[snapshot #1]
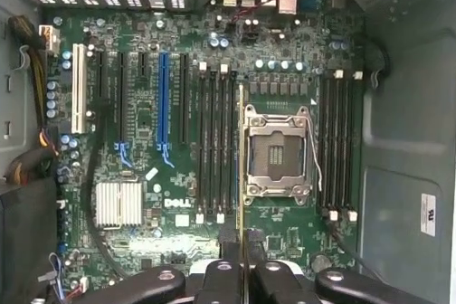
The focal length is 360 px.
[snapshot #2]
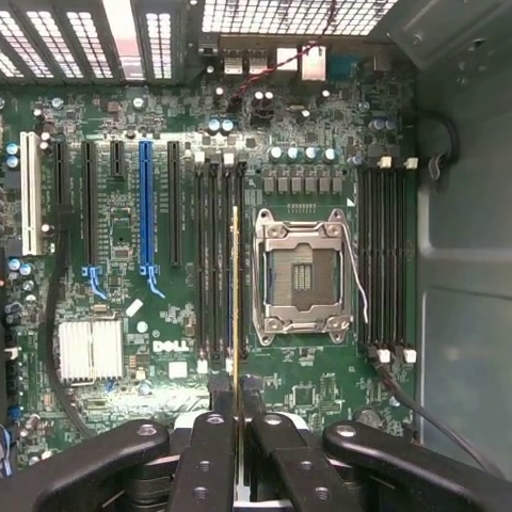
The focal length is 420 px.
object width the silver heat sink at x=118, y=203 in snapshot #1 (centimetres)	4.4
